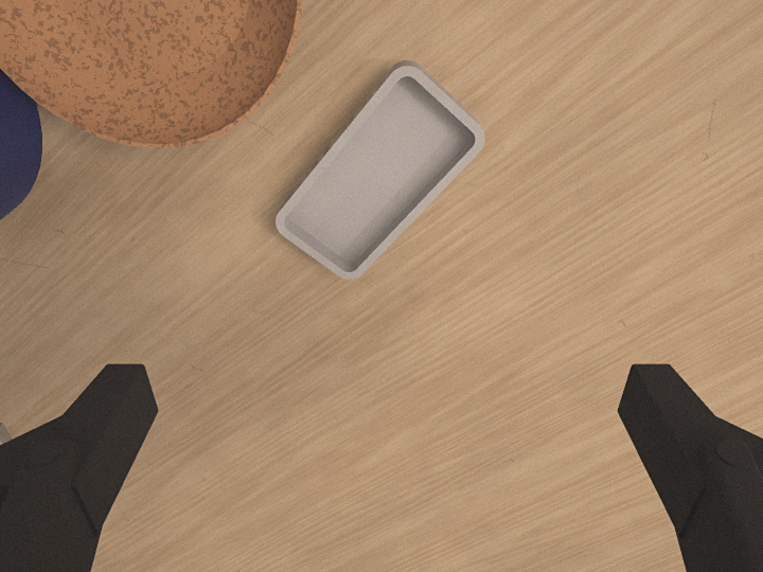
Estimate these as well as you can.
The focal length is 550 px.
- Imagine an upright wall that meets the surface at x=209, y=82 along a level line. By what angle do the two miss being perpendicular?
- 37 deg
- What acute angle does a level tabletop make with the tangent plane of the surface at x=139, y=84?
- 36 deg
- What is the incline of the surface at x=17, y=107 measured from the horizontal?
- 87 deg
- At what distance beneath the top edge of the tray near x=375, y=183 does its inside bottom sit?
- 8 mm
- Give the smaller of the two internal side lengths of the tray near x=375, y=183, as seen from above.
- 31 mm
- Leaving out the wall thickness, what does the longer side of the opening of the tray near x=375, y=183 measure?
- 66 mm
